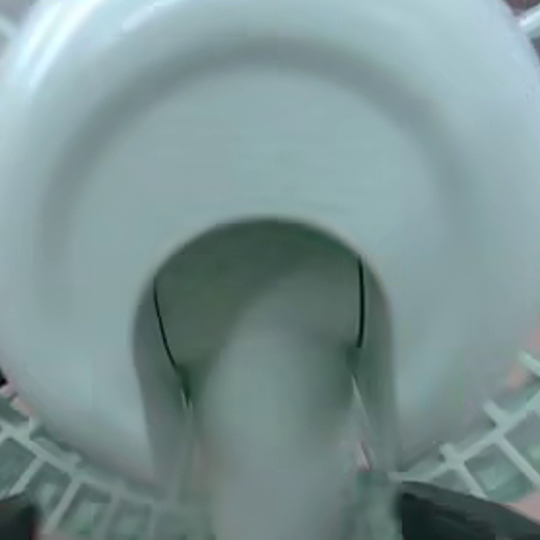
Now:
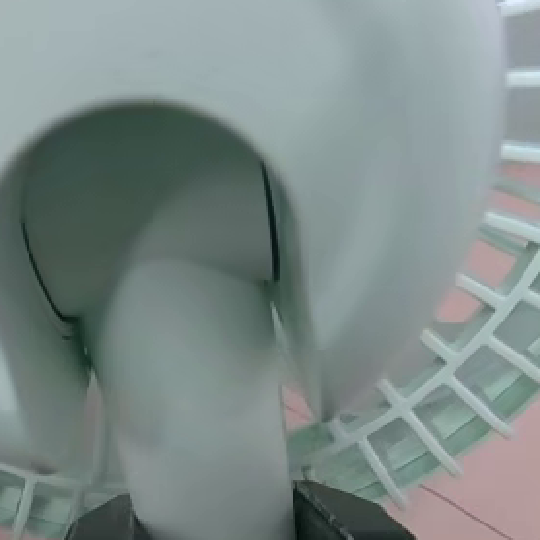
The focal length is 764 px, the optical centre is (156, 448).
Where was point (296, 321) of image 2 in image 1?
[373, 385]
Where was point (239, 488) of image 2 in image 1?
[303, 516]
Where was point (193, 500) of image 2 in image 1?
[262, 523]
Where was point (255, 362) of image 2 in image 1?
[328, 408]
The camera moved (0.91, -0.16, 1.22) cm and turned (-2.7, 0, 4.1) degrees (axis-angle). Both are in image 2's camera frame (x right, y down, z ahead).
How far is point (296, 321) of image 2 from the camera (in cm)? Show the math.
Same point in image 1: (373, 385)
Lens distortion: small
Without the rotation = (373, 385) rotated by (2.7, 0, -4.1) degrees = (368, 333)
Shift in x = 368 - 296 = 72 px
Pixels from centre = 368 - 156 = 212 px
Depth = (focal length · move right - pixels from centre · move ahead) / shift = (764 · 0.91 - 212 · 1.22) / 72 = (695.24 - 258.64) / 72 = 436.6 / 72 = 6.1 cm
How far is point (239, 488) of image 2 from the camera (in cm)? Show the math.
Same point in image 1: (303, 516)
Lens distortion: small
Without the rotation = (303, 516) rotated by (2.7, 0, -4.1) degrees = (306, 469)
Shift in x = 306 - 239 = 67 px
Pixels from centre = 306 - 156 = 150 px
Depth = (focal length · move right - pixels from centre · move ahead) / shift = (764 · 0.91 - 150 · 1.22) / 67 = (695.24 - 183) / 67 = 512.24 / 67 = 7.6 cm
